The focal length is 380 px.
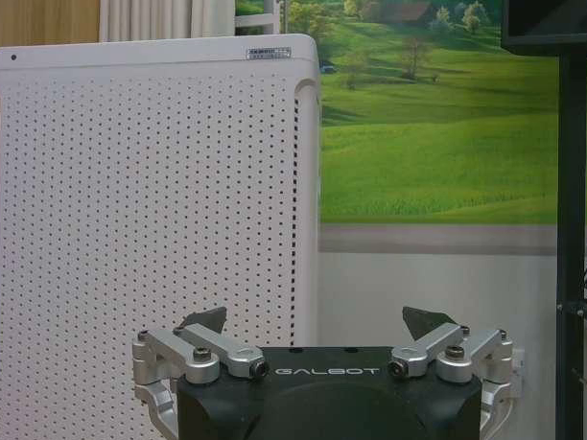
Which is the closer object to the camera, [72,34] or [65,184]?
[65,184]

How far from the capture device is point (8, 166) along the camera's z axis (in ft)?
2.130

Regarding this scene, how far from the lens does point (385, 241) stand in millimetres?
1082

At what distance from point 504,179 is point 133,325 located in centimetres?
99.0

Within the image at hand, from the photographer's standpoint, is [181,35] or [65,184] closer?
[65,184]

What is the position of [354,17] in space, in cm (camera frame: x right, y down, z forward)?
(17.8, -59.2, 111.1)

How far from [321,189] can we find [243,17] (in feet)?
1.906

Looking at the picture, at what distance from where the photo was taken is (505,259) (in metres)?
1.035

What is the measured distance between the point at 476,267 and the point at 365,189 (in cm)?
37.7

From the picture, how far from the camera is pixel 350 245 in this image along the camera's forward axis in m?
1.095

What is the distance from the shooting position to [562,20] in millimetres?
794

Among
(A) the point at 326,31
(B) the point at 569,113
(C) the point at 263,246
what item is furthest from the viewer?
(A) the point at 326,31

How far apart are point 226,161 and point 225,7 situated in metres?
0.679

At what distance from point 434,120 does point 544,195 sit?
360 mm

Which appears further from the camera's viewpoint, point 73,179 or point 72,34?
point 72,34

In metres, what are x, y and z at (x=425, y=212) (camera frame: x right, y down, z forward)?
(0.373, -0.021, 1.068)

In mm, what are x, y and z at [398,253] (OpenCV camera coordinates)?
(300, 97, 1076)

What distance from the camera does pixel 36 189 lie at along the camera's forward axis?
25.24 inches

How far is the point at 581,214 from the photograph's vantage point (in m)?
0.883

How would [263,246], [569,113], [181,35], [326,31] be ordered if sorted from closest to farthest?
1. [263,246]
2. [569,113]
3. [181,35]
4. [326,31]

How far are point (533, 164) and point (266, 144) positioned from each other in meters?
0.827

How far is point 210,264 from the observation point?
598 mm

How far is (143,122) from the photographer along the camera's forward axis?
0.624 meters
